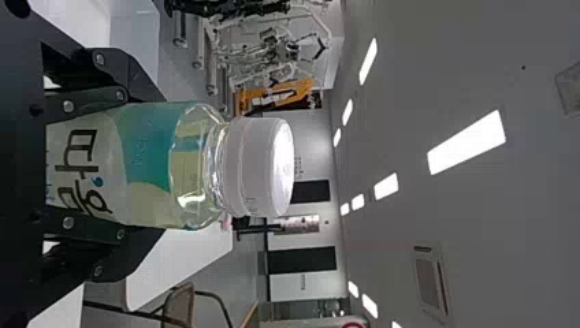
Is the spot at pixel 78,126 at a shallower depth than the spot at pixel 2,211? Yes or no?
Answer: no
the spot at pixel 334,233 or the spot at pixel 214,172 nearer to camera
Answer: the spot at pixel 214,172
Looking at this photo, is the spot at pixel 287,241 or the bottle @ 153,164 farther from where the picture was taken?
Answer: the spot at pixel 287,241
